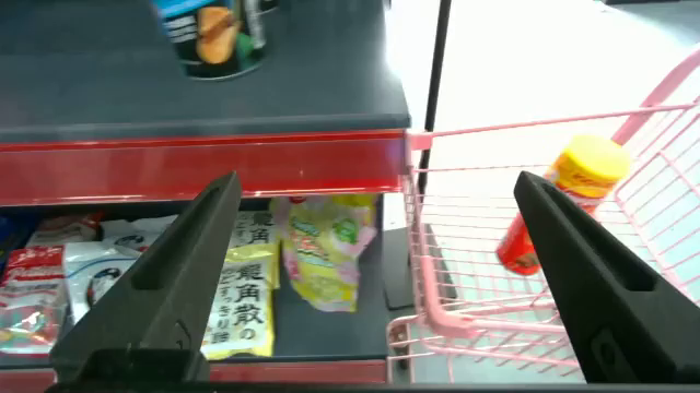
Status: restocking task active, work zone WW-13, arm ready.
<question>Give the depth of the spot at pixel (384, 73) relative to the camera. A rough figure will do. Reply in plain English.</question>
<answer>From where the picture was taken, the spot at pixel (384, 73) is about 24 centimeters away.</answer>
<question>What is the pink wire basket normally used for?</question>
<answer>It is normally used for carrying or holding items while shopping.</answer>
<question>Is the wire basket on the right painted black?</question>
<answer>No, it isn't.</answer>
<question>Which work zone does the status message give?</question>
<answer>WW-13</answer>
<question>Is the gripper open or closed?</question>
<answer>The gripper is open.</answer>
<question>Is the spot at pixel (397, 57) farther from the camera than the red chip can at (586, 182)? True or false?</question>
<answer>False</answer>
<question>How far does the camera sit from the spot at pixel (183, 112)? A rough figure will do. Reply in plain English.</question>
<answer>The range from the camera to the spot at pixel (183, 112) is 21 centimeters.</answer>
